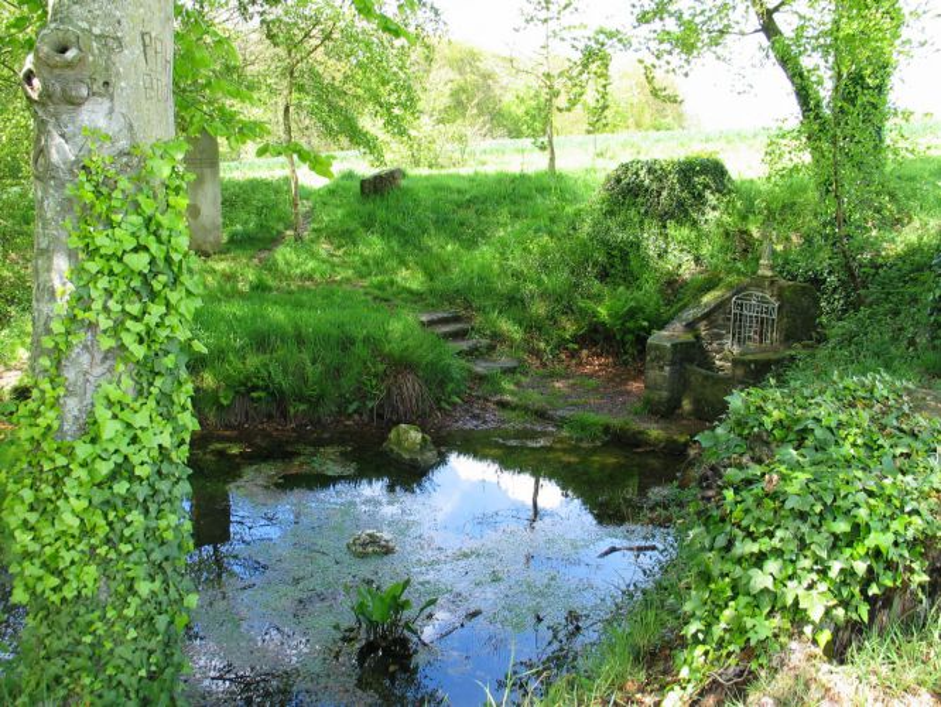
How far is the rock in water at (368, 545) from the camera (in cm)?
600.8
